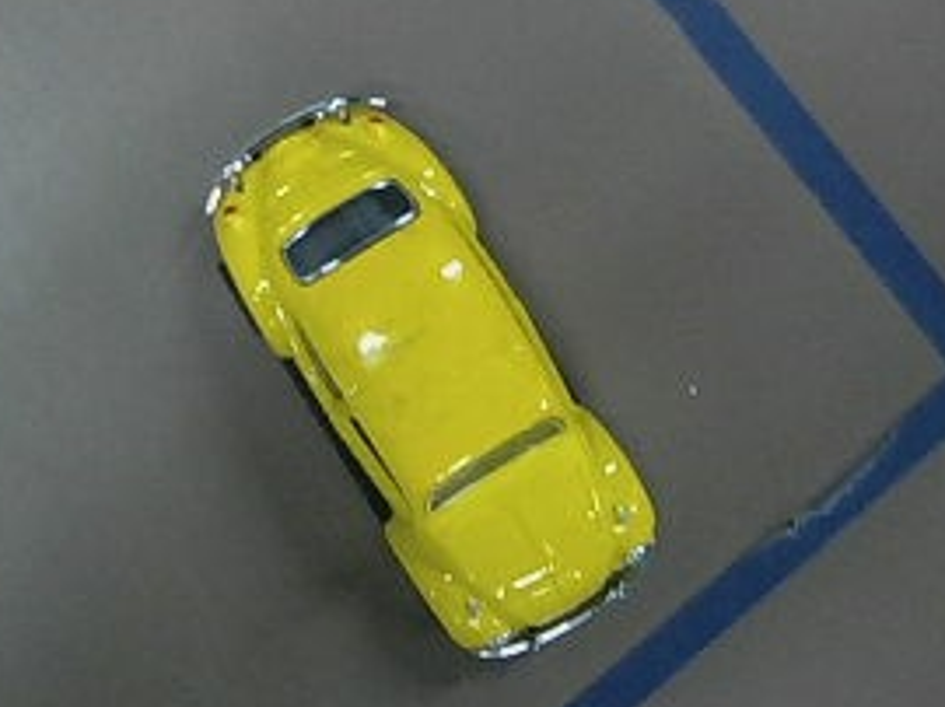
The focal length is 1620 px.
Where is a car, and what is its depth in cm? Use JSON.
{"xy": [512, 505], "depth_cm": 30.1}
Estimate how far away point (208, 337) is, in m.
0.309
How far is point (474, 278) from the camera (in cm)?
30.2
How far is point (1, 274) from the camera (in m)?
0.306
